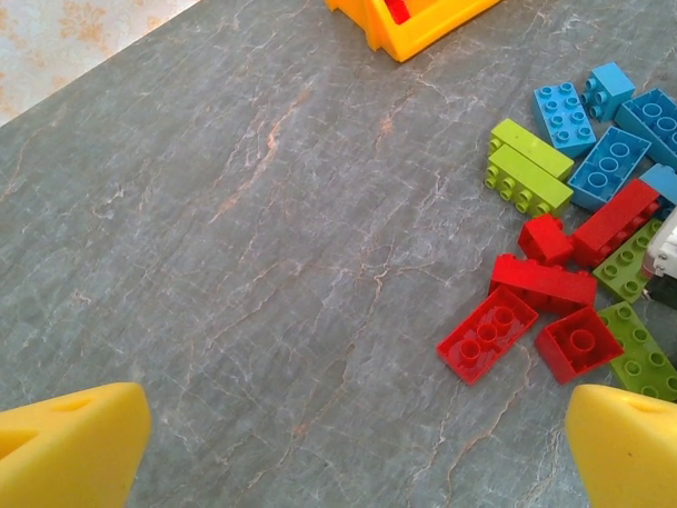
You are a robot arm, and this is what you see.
Estimate how far the red lego located at (503, 318) sits to the left or right of the gripper tips. No need to be exact.
Answer: Around 99 mm to the right.
Which is closer to the gripper's jaws: the blue lego located at (650, 116), or the lime brick located at (519, 180)?
Answer: It's the lime brick that's closer.
How much more must the gripper move forward for its fingers to be level with the red lego located at (503, 318)? No need to be exact.
Answer: About 175 mm along the axis.
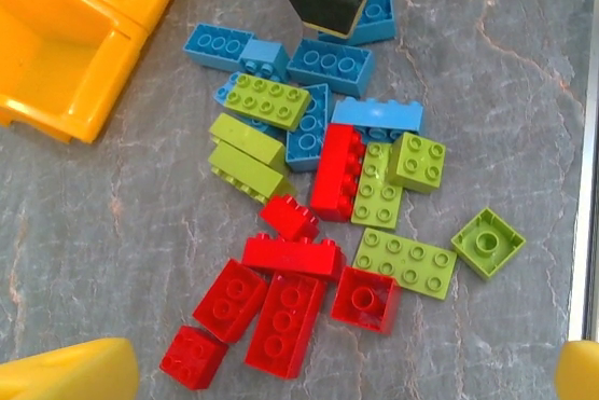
Estimate how far the red lego located at (278, 345) sits to the left or right of the gripper tips. No need to be exact.
Answer: Around 43 mm to the left.
Which is closer to the gripper's jaws: the studs-up lime brick located at (422, 267), or the blue lego located at (340, 66)?
Answer: It's the studs-up lime brick that's closer.
How much more must the gripper move forward for its fingers to be level with the red lego located at (278, 345)? No need to be exact.
Answer: About 135 mm along the axis.
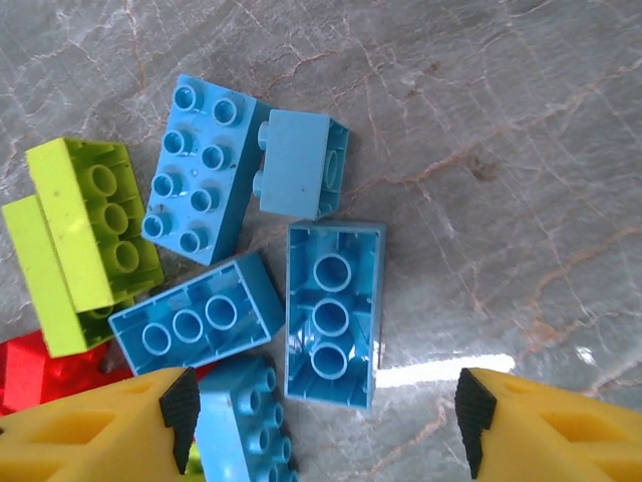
Estimate how far the lime green brick located at (83, 180) sits to the left or right of the gripper tips. No need to be exact.
Answer: Around 91 mm to the left.
How much more must the gripper move forward for its fingers to be level with the long blue brick located at (226, 311)? No need to be exact.
Answer: About 54 mm along the axis.
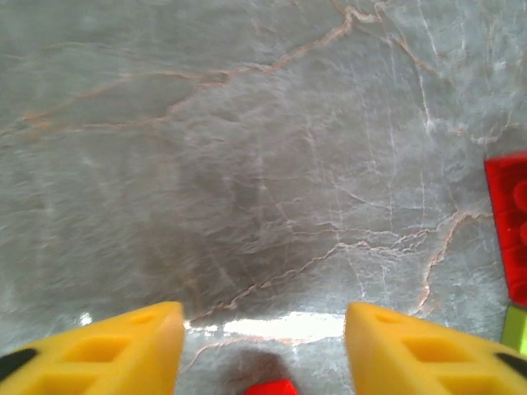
Estimate how far the red lego located at (506, 170) sits to the left or right of the gripper tips. No need to be exact.
Answer: Around 96 mm to the right.
How much more must the gripper move forward for its fingers to be level with the red lego located at (506, 170)? No need to be exact.
Answer: About 52 mm along the axis.
